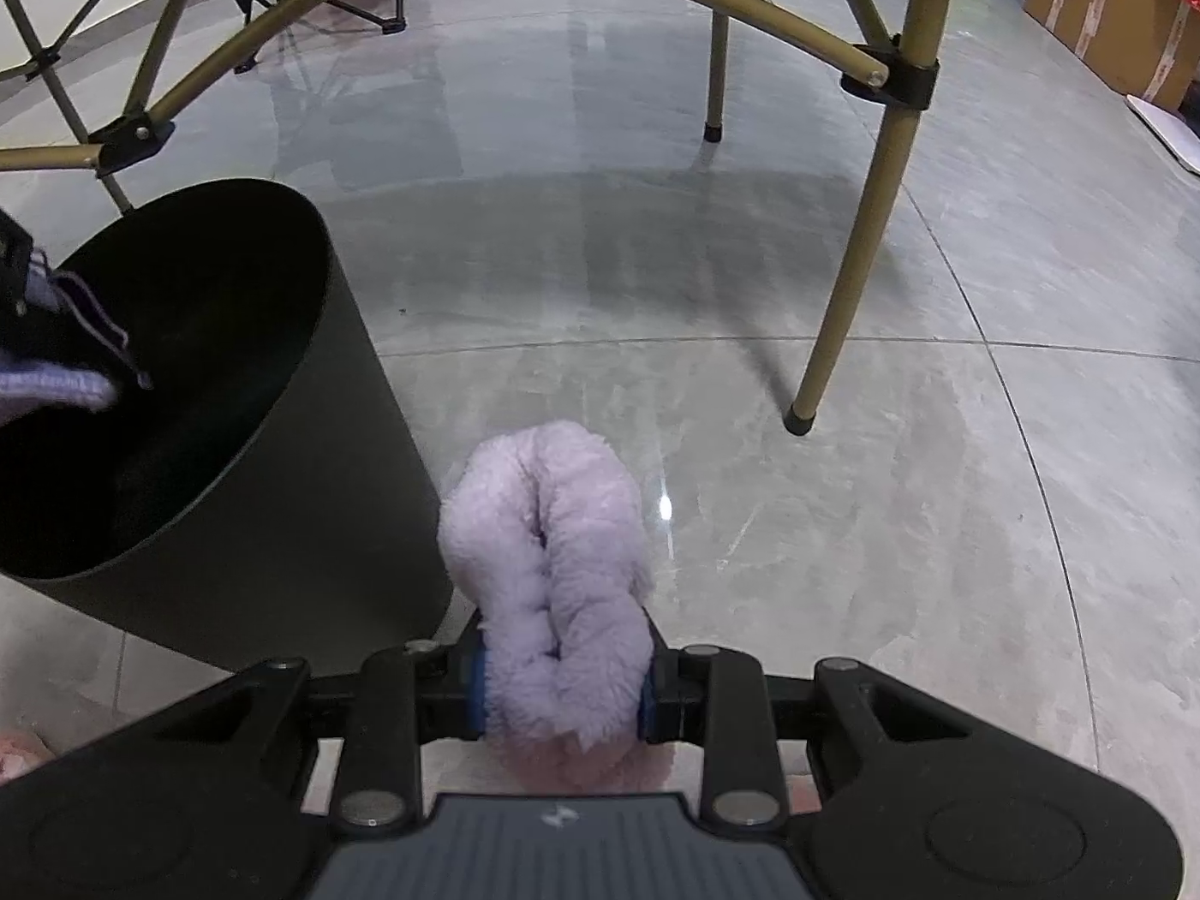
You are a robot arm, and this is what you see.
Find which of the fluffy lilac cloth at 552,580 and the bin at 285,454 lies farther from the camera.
The bin
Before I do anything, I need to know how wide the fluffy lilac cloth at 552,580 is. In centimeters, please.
3.5 centimeters
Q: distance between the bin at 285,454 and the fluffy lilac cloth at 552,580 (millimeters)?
129 millimeters
